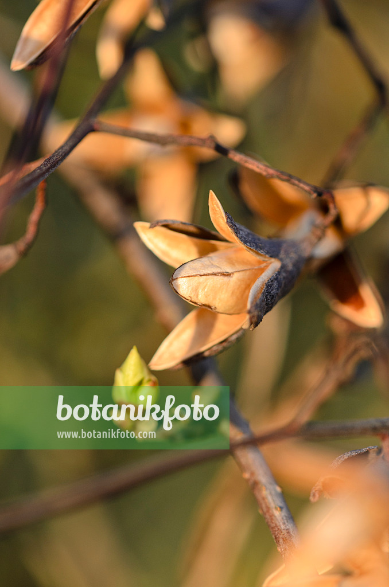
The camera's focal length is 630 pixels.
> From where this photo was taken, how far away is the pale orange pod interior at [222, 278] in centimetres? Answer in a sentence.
The depth is 5.1 centimeters.
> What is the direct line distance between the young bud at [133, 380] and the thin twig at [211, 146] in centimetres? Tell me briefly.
Approximately 2.2 centimeters.
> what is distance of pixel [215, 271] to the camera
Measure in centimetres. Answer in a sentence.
I'd say 5.0 centimeters.
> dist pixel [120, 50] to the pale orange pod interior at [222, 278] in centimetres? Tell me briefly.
roughly 3.3 centimeters
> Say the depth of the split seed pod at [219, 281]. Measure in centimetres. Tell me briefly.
About 5.0 centimeters.
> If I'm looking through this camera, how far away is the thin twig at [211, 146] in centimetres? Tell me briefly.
About 5.5 centimeters from the camera.
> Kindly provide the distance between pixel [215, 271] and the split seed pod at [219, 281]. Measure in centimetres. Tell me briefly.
0.1 centimeters
